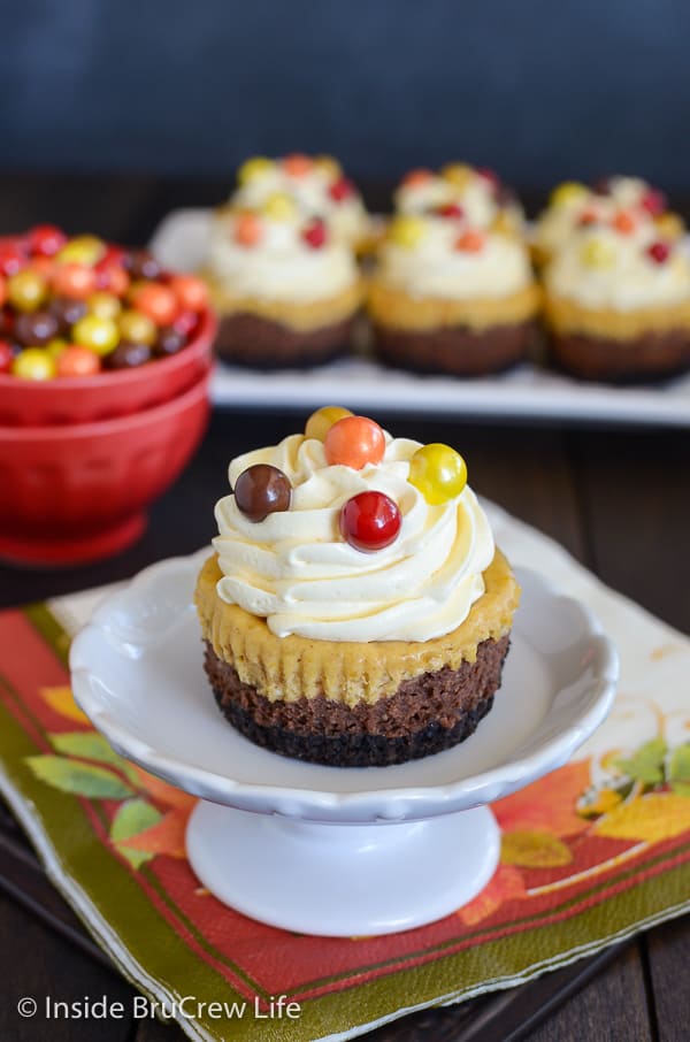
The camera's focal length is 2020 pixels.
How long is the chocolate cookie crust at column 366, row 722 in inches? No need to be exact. 2
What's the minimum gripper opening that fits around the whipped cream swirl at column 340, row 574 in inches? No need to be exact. 2
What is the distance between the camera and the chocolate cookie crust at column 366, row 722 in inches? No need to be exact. 17
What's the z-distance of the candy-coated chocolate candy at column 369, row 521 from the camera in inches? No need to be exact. 16
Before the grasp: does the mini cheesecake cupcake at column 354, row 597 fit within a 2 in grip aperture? No
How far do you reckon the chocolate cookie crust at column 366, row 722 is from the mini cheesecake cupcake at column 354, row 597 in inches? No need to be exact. 1
